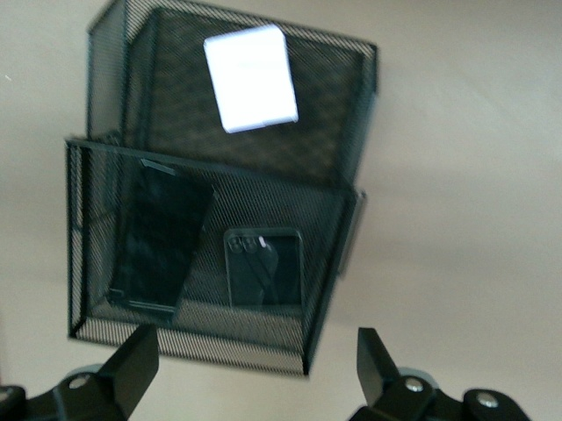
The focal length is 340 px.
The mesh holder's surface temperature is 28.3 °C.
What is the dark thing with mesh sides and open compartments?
A mesh organizer basket
How wide must the gripper open to fit around the thing at x=252, y=78? Measure in cm.
roughly 9.3 centimetres
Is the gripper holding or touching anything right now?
No, nothing
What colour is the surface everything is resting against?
It is a pale cream or off-white colour.
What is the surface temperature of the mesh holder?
28.3 °C
